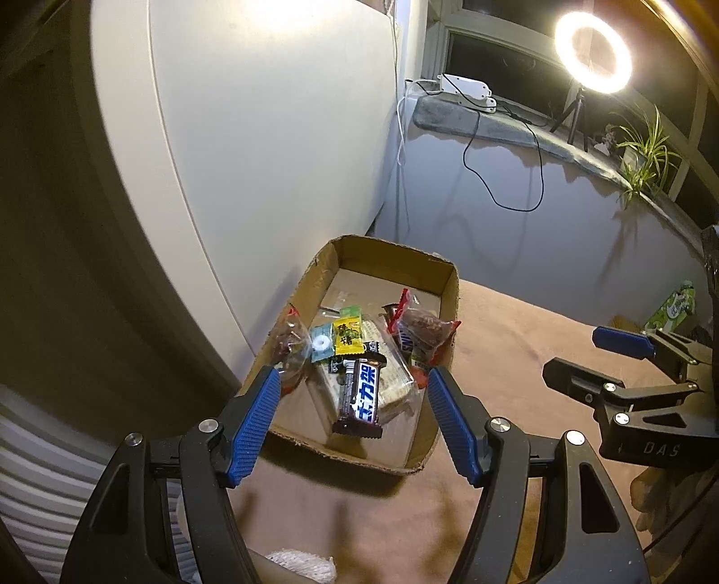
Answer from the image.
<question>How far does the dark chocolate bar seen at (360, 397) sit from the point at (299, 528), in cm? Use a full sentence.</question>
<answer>The 3D distance between the point at (299, 528) and the dark chocolate bar seen at (360, 397) comes to 14.7cm.</answer>
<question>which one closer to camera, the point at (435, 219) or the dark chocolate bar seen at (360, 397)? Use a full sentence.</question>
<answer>Measured from the camera, the closer of the point at (435, 219) and the dark chocolate bar seen at (360, 397) is the dark chocolate bar seen at (360, 397).</answer>
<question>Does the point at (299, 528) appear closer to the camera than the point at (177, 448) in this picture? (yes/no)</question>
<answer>no</answer>
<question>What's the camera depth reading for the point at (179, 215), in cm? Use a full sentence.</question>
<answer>The point at (179, 215) lies at roughly 14.4cm from the camera.</answer>
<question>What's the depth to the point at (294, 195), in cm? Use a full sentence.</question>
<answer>Seen from the camera, the point at (294, 195) lies at a depth of 28.6cm.</answer>
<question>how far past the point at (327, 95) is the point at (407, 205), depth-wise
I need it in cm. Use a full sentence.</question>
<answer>How much farther the point at (407, 205) is than the point at (327, 95) from the camera: 50.0cm.</answer>
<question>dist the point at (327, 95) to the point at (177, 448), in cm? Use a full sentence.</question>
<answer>From the point at (327, 95) to the point at (177, 448) it is 34.9cm.</answer>
